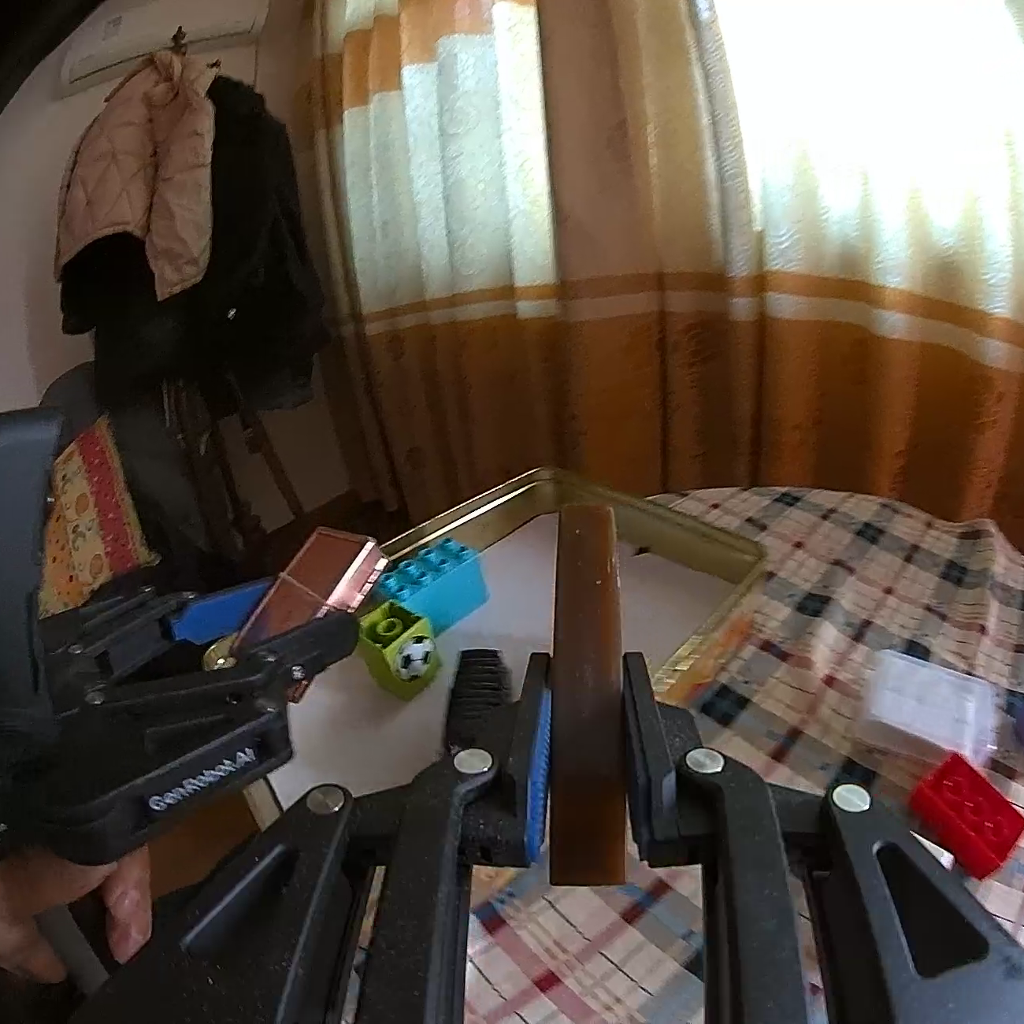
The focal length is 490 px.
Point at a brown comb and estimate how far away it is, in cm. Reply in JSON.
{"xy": [586, 755], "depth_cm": 9.7}
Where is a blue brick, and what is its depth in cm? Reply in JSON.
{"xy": [438, 581], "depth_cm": 27.6}
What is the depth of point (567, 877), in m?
0.083
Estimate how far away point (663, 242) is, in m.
0.635
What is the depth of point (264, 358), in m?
0.953
